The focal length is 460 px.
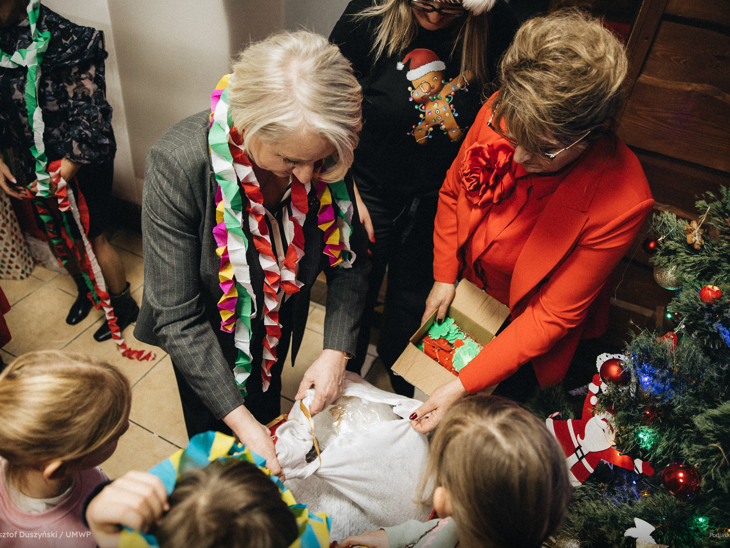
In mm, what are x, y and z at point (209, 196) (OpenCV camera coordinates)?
(-391, -194, 1182)

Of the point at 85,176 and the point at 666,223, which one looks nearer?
the point at 666,223

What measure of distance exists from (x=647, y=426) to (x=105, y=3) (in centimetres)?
305

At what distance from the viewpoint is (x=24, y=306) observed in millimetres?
2778

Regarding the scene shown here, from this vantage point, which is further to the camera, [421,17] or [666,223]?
[421,17]

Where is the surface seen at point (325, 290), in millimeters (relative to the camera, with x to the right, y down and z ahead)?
(-249, 105, 2972)

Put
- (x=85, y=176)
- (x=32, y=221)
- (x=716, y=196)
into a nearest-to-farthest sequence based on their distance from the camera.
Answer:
(x=716, y=196)
(x=85, y=176)
(x=32, y=221)

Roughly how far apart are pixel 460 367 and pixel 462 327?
0.17 metres

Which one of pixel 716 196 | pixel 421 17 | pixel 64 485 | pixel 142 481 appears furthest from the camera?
pixel 716 196

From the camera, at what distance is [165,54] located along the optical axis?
2468 mm

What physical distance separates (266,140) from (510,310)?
922mm

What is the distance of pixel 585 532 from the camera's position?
4.02 feet

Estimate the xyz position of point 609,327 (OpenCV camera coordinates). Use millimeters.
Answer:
(1248, 274, 2330)

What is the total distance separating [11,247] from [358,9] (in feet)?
8.17

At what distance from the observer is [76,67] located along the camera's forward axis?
6.90 feet

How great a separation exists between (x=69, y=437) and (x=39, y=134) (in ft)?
5.68

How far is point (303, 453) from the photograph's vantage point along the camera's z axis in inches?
52.3

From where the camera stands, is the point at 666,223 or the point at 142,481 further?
the point at 666,223

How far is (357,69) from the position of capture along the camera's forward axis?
1717 mm

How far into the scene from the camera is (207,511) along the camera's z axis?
76 cm

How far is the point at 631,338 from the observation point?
86.2 inches

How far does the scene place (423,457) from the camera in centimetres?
148

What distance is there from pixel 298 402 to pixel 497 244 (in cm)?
80
